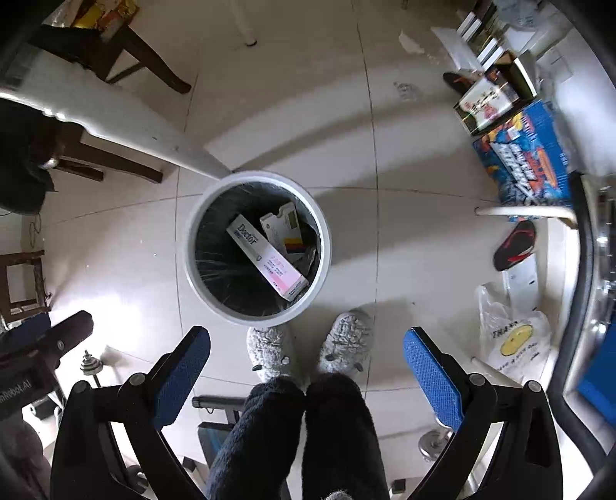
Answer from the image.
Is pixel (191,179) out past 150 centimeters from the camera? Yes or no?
no
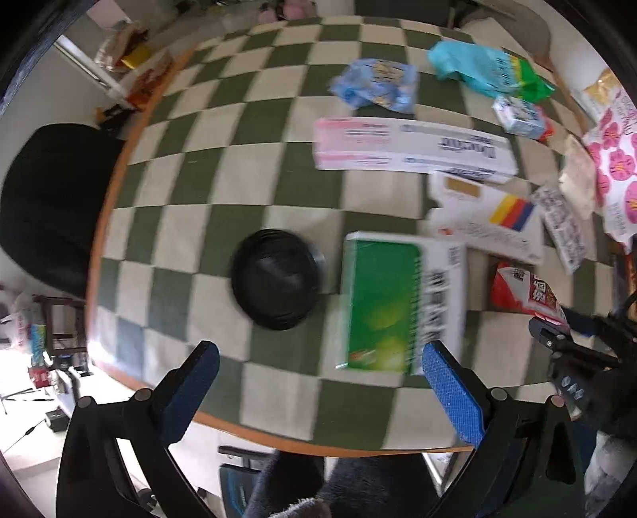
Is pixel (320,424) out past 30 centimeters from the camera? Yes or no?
no
